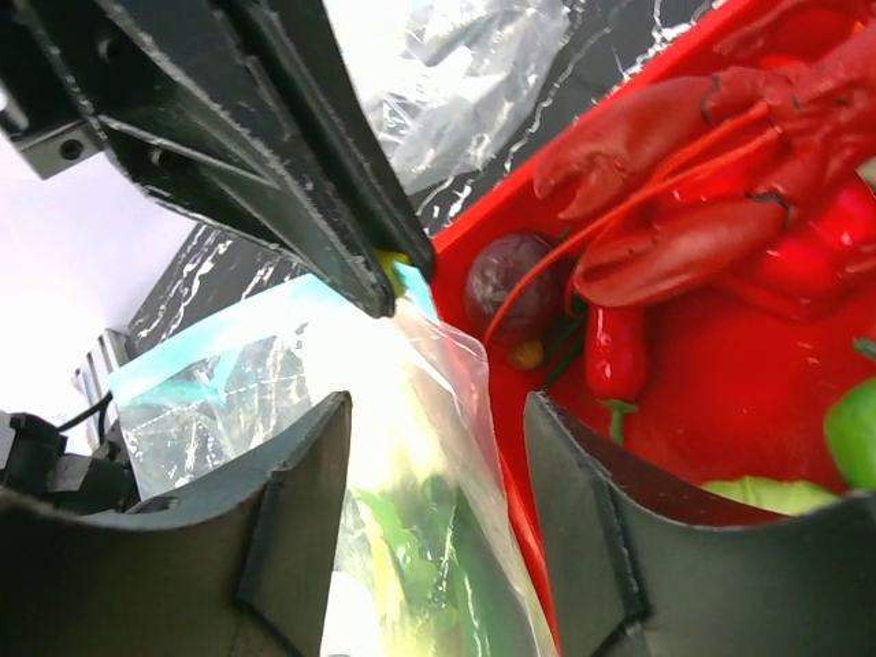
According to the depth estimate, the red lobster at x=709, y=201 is 0.214 m from the camera.
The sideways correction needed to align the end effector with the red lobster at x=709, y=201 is 0.109 m to the right.
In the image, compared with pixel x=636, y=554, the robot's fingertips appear higher.
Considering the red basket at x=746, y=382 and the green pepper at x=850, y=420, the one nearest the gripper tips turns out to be the green pepper.
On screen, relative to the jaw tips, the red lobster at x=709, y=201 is higher.
